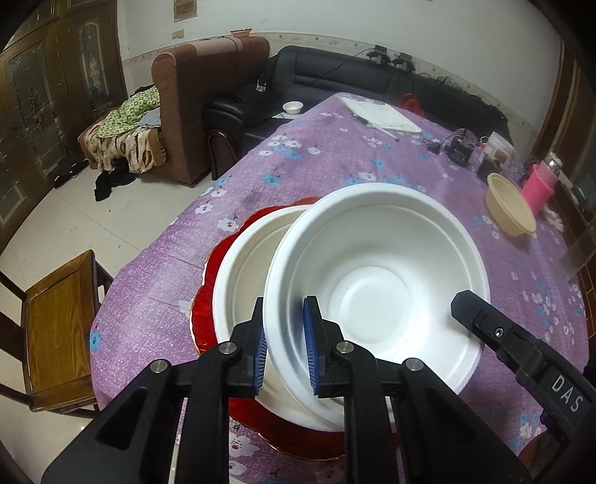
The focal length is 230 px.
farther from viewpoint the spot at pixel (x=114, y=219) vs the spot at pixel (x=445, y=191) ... The spot at pixel (x=114, y=219).
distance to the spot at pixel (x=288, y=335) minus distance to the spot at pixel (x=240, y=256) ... -4 centimetres.
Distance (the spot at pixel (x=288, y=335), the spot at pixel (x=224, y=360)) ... 3 centimetres.
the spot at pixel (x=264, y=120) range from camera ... 119 centimetres.
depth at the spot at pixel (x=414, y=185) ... 31 centimetres.
